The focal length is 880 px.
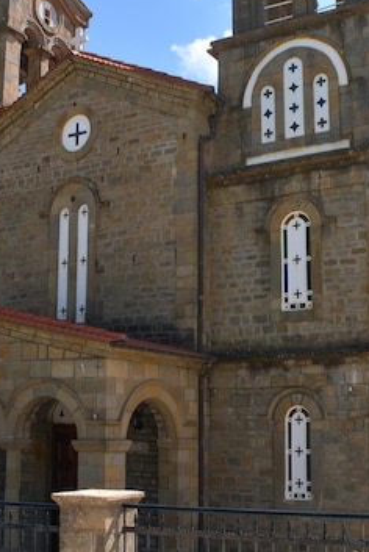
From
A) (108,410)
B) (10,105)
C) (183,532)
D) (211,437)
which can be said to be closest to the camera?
(183,532)

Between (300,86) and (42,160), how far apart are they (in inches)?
230

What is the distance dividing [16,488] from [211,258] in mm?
5366

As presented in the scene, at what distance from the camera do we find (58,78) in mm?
18563

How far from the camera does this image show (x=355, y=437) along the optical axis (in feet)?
47.5

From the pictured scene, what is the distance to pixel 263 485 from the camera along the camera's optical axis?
15.3 m

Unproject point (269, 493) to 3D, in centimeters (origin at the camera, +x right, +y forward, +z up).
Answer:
(146, 1525, -371)

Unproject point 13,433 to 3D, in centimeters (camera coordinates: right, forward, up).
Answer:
(-282, 1462, -260)

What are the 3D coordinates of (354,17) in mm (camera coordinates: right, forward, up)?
(3058, 15747, 4650)

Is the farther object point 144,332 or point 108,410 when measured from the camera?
point 144,332

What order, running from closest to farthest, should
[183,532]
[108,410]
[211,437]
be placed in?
[183,532], [108,410], [211,437]

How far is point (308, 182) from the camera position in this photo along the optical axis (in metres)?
15.6

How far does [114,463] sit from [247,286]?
419 centimetres

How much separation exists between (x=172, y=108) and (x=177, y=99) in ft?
0.68

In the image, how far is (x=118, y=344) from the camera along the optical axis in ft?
44.7

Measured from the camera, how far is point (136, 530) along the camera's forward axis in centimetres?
840

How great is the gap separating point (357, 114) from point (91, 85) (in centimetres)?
579

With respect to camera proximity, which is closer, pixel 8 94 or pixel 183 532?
pixel 183 532

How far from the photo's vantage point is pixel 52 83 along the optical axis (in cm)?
1864

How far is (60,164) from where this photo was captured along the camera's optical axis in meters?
18.4

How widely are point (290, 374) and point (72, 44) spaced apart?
1227 cm

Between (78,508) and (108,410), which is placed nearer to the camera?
(78,508)

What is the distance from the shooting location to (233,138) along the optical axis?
16.7m
